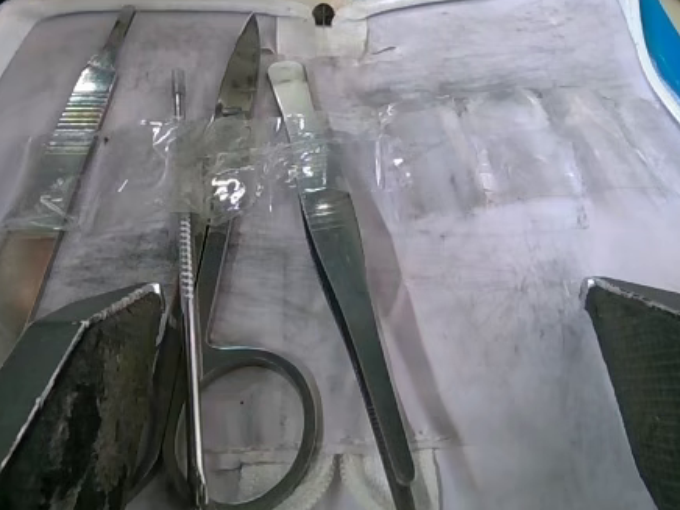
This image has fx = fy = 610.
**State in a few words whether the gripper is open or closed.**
It is open

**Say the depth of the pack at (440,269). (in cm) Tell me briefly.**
Roughly 10.4 cm.

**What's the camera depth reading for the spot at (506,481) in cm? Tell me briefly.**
8.1 cm, roughly.

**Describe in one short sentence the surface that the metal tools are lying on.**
The tools lie on the whitish, smudged inside of an open case with clear plastic holding loops.

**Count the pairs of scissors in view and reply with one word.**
One

